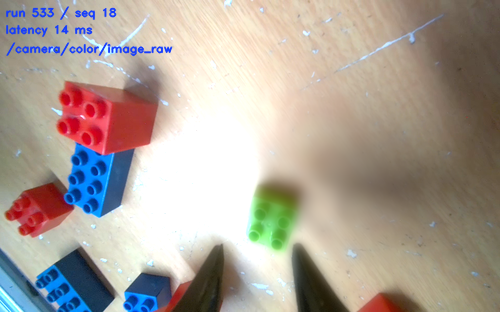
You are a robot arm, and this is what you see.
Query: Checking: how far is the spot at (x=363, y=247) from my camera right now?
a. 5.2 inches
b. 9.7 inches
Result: a
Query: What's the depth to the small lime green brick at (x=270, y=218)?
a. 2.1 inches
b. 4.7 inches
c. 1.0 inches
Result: b
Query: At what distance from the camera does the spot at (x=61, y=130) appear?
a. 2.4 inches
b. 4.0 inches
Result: b
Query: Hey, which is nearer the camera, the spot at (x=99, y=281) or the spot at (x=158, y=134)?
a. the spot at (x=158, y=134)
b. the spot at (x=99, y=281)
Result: a
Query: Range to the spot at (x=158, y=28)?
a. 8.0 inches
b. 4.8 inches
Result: b
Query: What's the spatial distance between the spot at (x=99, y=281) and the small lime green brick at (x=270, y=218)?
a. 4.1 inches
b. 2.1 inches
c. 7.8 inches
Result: c
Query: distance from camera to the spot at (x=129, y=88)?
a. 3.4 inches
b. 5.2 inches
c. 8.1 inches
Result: b
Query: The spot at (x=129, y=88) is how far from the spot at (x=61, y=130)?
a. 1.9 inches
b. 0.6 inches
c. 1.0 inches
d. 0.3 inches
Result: a
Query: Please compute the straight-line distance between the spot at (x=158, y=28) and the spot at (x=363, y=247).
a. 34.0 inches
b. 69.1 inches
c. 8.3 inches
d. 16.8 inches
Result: c
